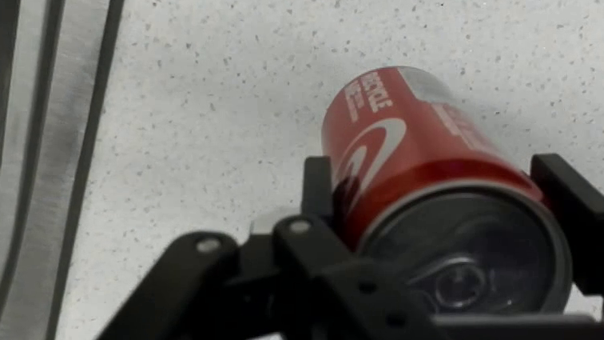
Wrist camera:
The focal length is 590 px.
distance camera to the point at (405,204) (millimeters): 133
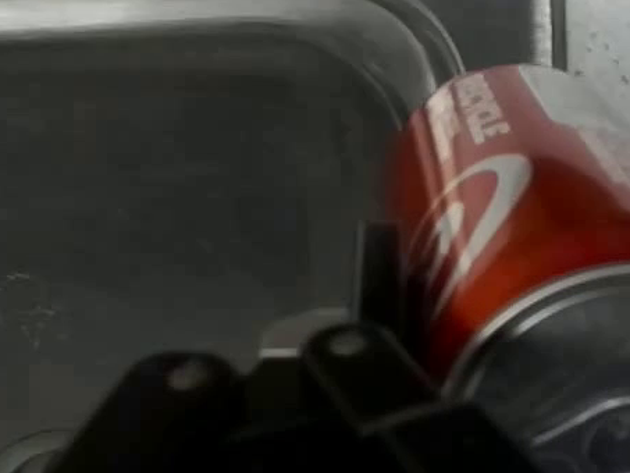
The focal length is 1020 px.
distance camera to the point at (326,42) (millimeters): 314
